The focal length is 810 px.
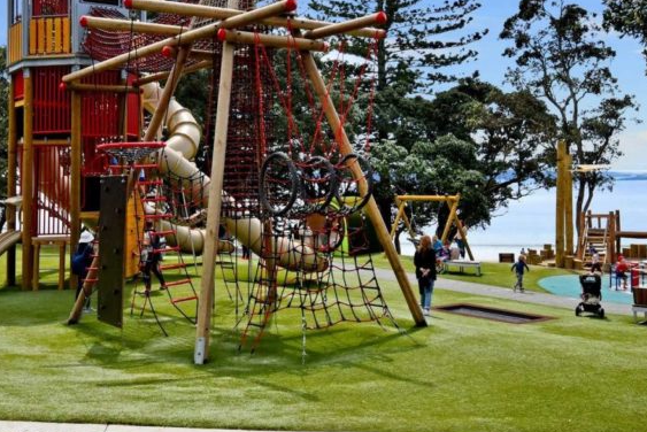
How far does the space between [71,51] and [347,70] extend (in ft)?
64.9

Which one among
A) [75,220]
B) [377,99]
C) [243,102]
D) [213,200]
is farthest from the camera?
[377,99]

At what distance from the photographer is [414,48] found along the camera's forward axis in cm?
4131

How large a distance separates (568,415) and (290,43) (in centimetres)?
636

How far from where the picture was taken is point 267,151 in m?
12.7

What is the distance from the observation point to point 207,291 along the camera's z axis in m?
10.1

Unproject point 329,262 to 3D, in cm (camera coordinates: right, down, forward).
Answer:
(8, 67, 1184)

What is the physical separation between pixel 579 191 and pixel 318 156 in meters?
38.4

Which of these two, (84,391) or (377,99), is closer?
(84,391)

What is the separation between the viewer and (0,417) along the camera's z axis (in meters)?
7.39

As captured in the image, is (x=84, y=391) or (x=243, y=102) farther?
(x=243, y=102)

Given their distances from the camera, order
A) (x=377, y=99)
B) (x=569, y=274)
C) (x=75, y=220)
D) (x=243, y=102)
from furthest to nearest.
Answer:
1. (x=377, y=99)
2. (x=569, y=274)
3. (x=75, y=220)
4. (x=243, y=102)

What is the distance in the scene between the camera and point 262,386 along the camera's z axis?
8.99 metres

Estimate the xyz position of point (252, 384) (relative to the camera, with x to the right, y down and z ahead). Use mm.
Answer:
(-793, 1859, 9076)

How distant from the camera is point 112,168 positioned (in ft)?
42.4

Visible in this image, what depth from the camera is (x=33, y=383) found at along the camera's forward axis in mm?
8787

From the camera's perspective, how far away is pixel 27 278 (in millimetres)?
17026

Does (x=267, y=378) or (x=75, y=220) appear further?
(x=75, y=220)

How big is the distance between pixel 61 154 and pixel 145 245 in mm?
4623

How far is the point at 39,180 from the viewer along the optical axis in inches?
678

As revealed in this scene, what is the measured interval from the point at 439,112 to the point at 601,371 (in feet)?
104

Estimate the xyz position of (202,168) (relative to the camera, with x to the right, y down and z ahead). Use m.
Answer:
(-2.71, -1.08, 18.12)

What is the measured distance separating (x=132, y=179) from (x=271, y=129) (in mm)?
2727
